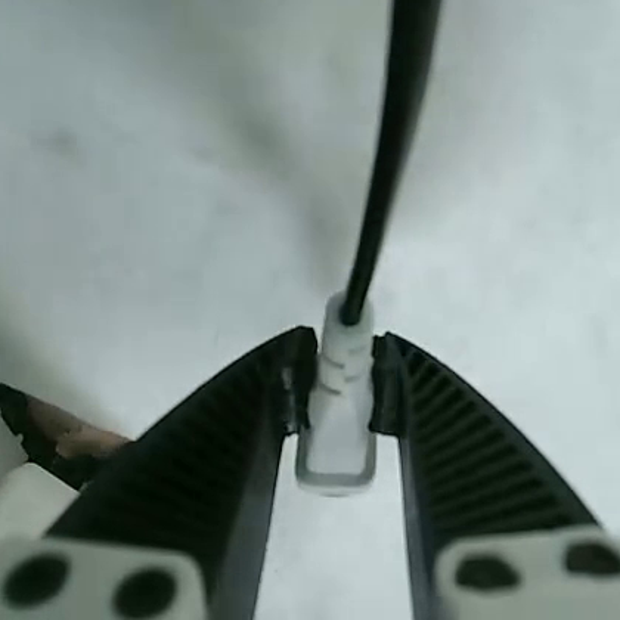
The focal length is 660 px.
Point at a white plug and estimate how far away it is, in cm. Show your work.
Pixel: (335, 464)
Edge pixels: (331, 495), (351, 326)
Apparent size = √((351 - 331)² + (495 - 326)²) = 170 px
Actual size ≈ 3.4 cm
Distance = focal length × actual size / apparent size = 660 × 3.4 / 170 = 13.2 cm
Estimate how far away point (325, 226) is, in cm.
14.2
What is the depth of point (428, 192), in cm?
13.1
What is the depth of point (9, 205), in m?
0.16
